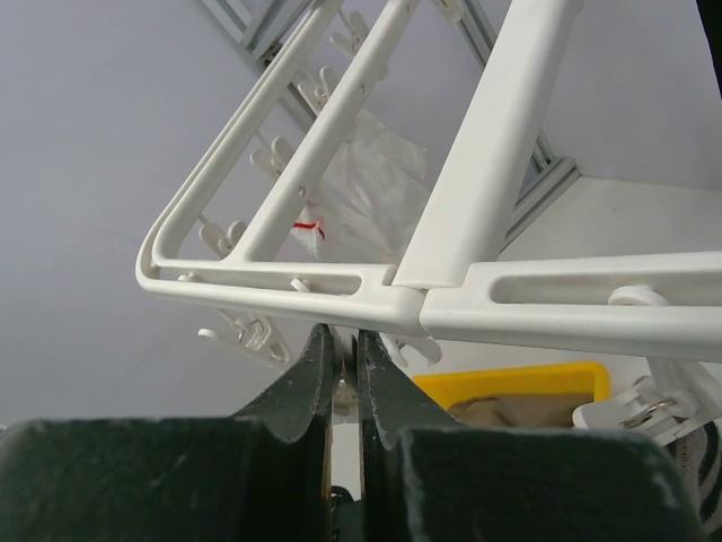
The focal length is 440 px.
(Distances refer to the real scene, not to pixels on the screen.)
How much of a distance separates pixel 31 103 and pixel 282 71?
1.338 ft

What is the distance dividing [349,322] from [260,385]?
65.4 centimetres

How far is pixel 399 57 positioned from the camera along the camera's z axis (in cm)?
66.7

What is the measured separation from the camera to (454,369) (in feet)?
2.07

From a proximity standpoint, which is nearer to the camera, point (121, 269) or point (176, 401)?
point (121, 269)

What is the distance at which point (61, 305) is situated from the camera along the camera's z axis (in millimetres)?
594

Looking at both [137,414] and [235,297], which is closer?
[235,297]

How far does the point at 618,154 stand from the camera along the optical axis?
0.67 meters

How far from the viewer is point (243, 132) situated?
273mm

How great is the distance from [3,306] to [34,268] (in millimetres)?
64

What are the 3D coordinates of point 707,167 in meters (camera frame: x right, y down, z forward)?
(0.446, -0.137, 0.561)

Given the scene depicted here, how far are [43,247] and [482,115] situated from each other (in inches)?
24.10

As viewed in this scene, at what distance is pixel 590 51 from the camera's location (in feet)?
1.87

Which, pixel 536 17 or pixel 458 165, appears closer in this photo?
pixel 458 165

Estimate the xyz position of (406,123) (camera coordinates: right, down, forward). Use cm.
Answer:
(7.3, -24.1, 70.4)

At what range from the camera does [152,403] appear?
0.69 metres

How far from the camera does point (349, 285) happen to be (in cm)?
14.5
